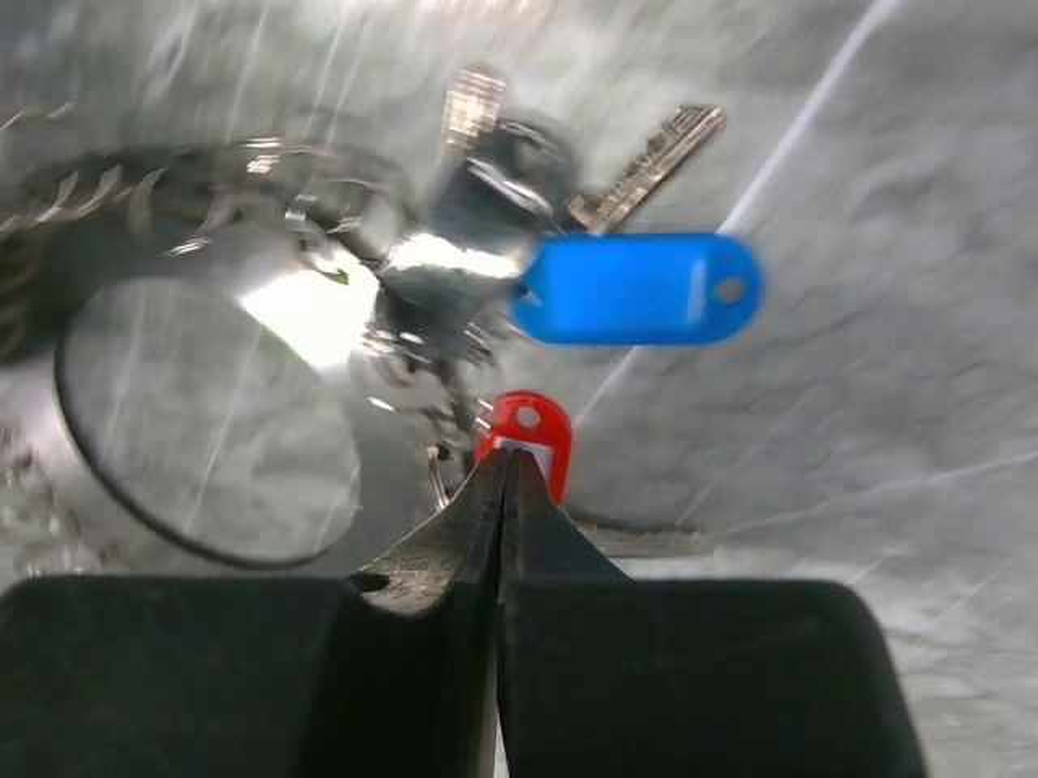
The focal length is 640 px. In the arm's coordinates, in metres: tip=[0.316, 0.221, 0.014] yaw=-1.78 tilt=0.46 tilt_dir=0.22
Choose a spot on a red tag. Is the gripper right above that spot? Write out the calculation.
Red tag: pixel (527, 430)
Going straight down, the gripper lands at: (510, 459)
Offset right in the picture ≈ 0.004 m
Offset up in the picture ≈ 0.009 m
Picture right, in the arm's axes = (cos(yaw), sin(yaw)) = (cos(-1.78), sin(-1.78)) = (-0.208, -0.978)
Picture up, in the arm's axes = (-sin(yaw), cos(yaw)) = (0.978, -0.208)
Move = offset right * picture right + offset up * picture up = 0.004 * (-0.208, -0.978) + 0.009 * (0.978, -0.208) = (0.008, -0.006) m
Target = tip + move = (0.316, 0.221) + (0.008, -0.006) = (0.324, 0.215) m
Distance to move = sqrt(0.008^2 + (-0.006)^2) = 0.010 m
Lined up (within 0.02 m)? 0.010 < 0.02, so yes
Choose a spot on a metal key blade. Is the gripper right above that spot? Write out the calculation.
Metal key blade: pixel (657, 151)
Going straight down, the gripper lands at: (510, 459)
Offset right in the picture ≈ 0.029 m
Offset up in the picture ≈ 0.070 m
Picture right, in the arm's axes = (cos(yaw), sin(yaw)) = (cos(-1.78), sin(-1.78)) = (-0.208, -0.978)
Picture up, in the arm's axes = (-sin(yaw), cos(yaw)) = (0.978, -0.208)
Move = offset right * picture right + offset up * picture up = 0.029 * (-0.208, -0.978) + 0.070 * (0.978, -0.208) = (0.062, -0.043) m
Target = tip + move = (0.316, 0.221) + (0.062, -0.043) = (0.378, 0.178) m
Distance to move = sqrt(0.062^2 + (-0.043)^2) = 0.075 m
Lined up (within 0.02 m)? 0.075 >= 0.02, so no
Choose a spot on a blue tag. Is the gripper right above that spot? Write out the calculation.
Blue tag: pixel (636, 287)
Going straight down, the gripper lands at: (510, 459)
Offset right in the picture ≈ 0.027 m
Offset up in the picture ≈ 0.047 m
Picture right, in the arm's axes = (cos(yaw), sin(yaw)) = (cos(-1.78), sin(-1.78)) = (-0.208, -0.978)
Picture up, in the arm's axes = (-sin(yaw), cos(yaw)) = (0.978, -0.208)
Move = offset right * picture right + offset up * picture up = 0.027 * (-0.208, -0.978) + 0.047 * (0.978, -0.208) = (0.040, -0.036) m
Target = tip + move = (0.316, 0.221) + (0.040, -0.036) = (0.356, 0.185) m
Distance to move = sqrt(0.040^2 + (-0.036)^2) = 0.054 m
Lined up (within 0.02 m)? 0.054 >= 0.02, so no
